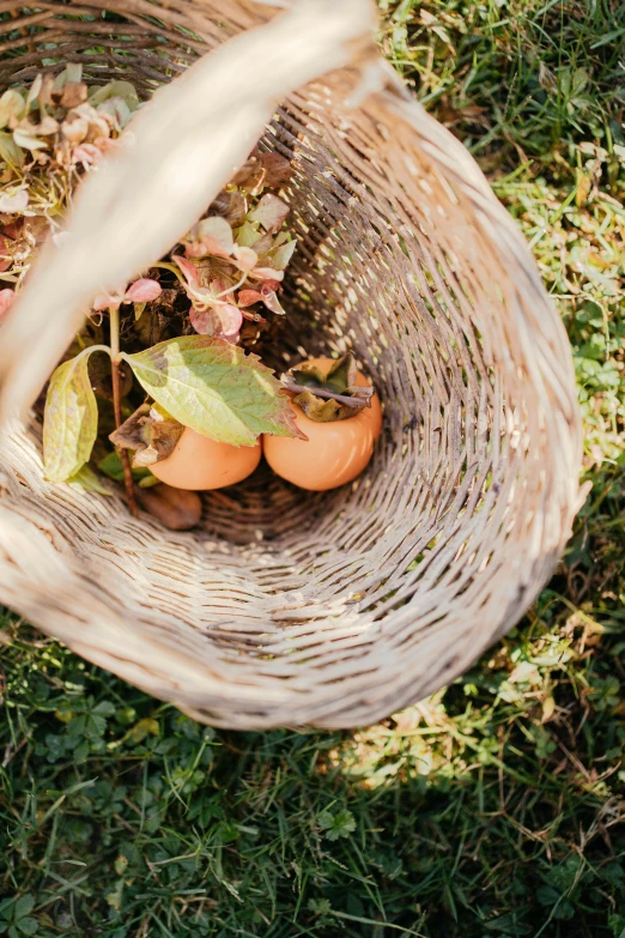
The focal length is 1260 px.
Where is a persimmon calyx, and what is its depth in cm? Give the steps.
Pixel: (328, 391)
Opposite edges: (284, 385), (372, 395)
Size in the image = sqrt((372 - 284)**2 + (395 - 385)**2) = 89 px
Actual size ~ 5.1 cm
Depth = focal length * actual size / size in the image = 1260 * 5.1 / 89 = 72.2 cm
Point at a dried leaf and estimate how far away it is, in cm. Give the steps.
Pixel: (214, 389)
Opposite edges: (125, 355), (298, 431)
Size in the image = sqrt((298 - 125)**2 + (431 - 355)**2) = 189 px
Actual size ~ 10.1 cm
Depth = focal length * actual size / size in the image = 1260 * 10.1 / 189 = 67.3 cm
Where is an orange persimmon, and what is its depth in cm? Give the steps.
Pixel: (326, 445)
Opposite edges: (281, 476), (380, 406)
Size in the image = sqrt((380 - 281)**2 + (476 - 406)**2) = 121 px
Actual size ~ 7.0 cm
Depth = focal length * actual size / size in the image = 1260 * 7.0 / 121 = 72.9 cm
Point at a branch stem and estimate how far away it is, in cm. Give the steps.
Pixel: (116, 405)
Opposite edges: (111, 307), (133, 515)
Size in the image = sqrt((133 - 111)**2 + (515 - 307)**2) = 209 px
Actual size ~ 11.1 cm
Depth = focal length * actual size / size in the image = 1260 * 11.1 / 209 = 66.9 cm
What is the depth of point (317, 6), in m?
0.558
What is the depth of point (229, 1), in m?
0.609
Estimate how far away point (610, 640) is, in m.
0.830
